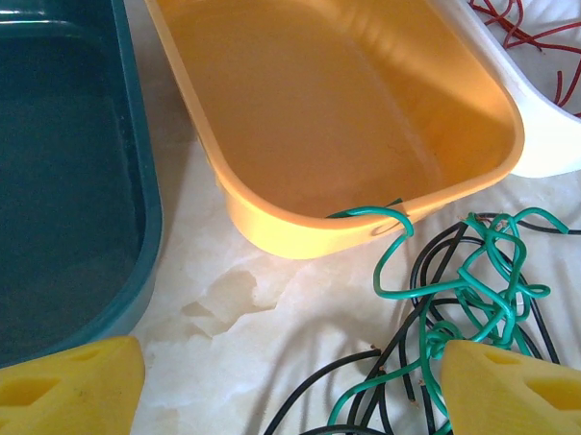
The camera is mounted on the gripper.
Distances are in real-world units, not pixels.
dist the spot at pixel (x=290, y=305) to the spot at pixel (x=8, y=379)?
roughly 13.7 cm

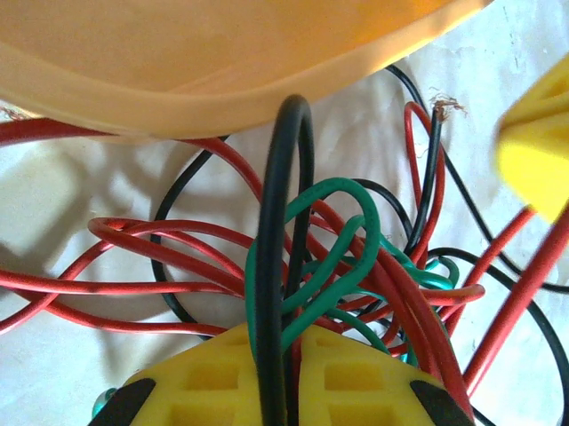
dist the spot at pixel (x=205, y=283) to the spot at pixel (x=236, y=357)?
roughly 4.5 cm

